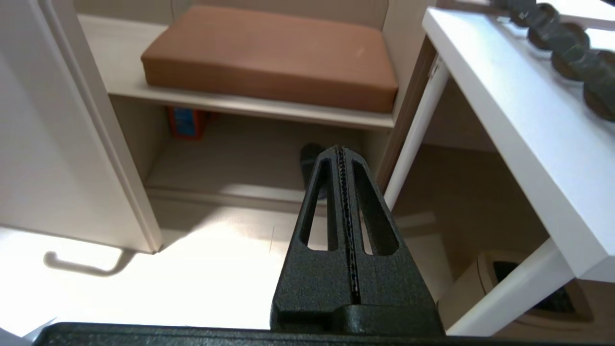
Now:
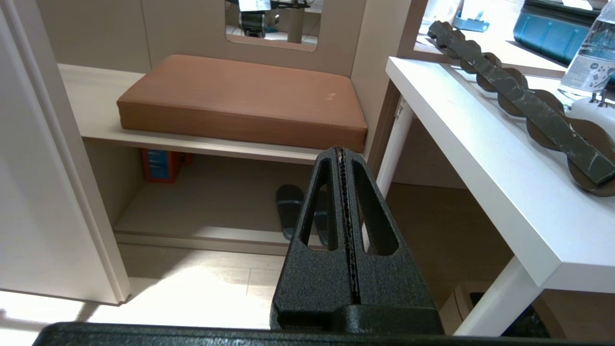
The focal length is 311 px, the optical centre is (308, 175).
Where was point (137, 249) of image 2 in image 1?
[167, 203]
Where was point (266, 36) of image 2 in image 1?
out of view
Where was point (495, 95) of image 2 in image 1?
[548, 54]
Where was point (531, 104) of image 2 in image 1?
[592, 68]
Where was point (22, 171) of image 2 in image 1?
[57, 129]
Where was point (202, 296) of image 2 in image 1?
[228, 250]
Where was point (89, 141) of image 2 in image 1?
[115, 98]
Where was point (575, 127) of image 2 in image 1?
out of view
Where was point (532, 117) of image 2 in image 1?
[591, 83]
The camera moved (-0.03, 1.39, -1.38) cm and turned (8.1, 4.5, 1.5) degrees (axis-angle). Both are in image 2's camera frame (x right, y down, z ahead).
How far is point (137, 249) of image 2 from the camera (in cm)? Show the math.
Same point in image 1: (167, 203)
Lens distortion: small
With the camera's turn undone = (167, 203) rotated by (-8.1, -4.5, -1.5) degrees = (134, 255)
Disparity in y = 255 - 249 = 6 px, too small to triangulate
Depth: about 100.4 cm
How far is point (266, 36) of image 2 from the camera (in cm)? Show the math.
Same point in image 1: out of view, so can't triangulate
Depth: about 115.1 cm
